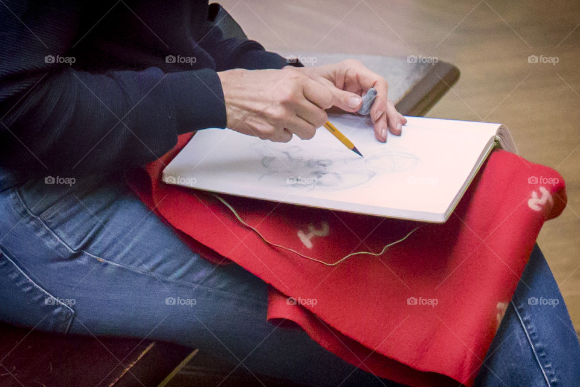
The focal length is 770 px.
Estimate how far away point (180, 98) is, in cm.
76.0
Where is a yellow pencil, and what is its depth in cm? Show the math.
Pixel: (342, 138)
Edge pixels: (325, 123), (363, 156)
Span in pixels = √((363 - 325)² + (156 - 123)²) = 50 px
Physical span ≈ 5.3 cm
Depth = focal length · physical span / span in pixels = 770 · 5.3 / 50 = 81.6 cm
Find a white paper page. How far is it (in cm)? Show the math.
Pixel: (338, 168)
Edge pixels: (166, 168), (473, 165)
Span in pixels = √((473 - 166)² + (168 - 165)²) = 307 px
Physical span ≈ 31.8 cm
Depth = focal length · physical span / span in pixels = 770 · 31.8 / 307 = 79.8 cm
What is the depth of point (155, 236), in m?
0.791
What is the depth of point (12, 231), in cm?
76.9
